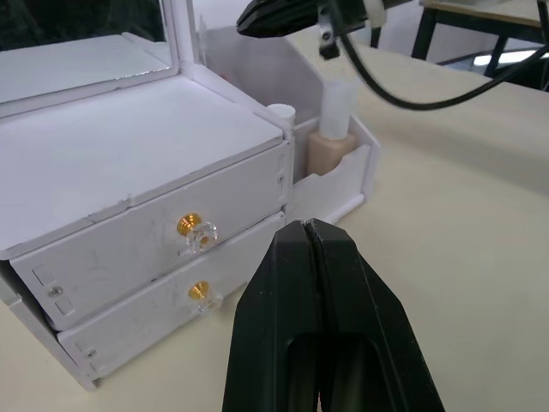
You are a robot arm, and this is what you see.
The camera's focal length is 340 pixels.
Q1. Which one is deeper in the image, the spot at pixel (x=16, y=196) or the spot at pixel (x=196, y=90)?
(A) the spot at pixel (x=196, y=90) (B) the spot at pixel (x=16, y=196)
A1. (A)

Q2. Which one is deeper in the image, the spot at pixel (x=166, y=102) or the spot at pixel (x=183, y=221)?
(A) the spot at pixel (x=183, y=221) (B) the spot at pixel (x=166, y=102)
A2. (B)

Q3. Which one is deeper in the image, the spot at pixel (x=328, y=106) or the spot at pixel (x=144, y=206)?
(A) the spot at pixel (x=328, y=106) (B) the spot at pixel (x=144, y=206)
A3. (A)

